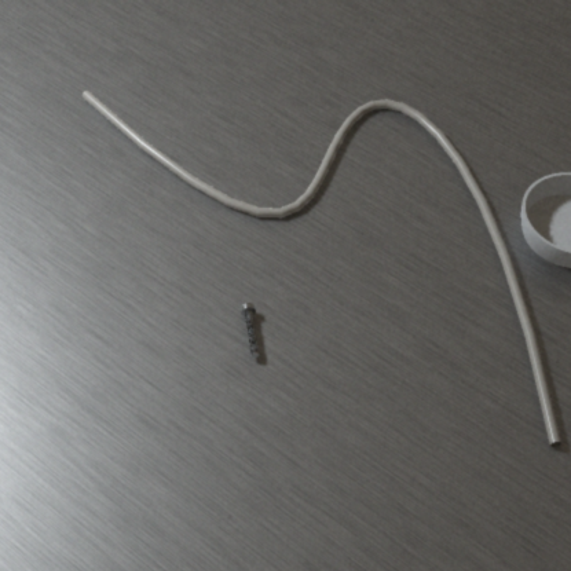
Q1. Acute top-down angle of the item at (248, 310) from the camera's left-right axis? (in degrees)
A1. 82 deg

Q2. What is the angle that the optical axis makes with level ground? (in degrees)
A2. 52 deg

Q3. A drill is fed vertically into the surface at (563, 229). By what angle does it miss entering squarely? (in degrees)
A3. 0 deg

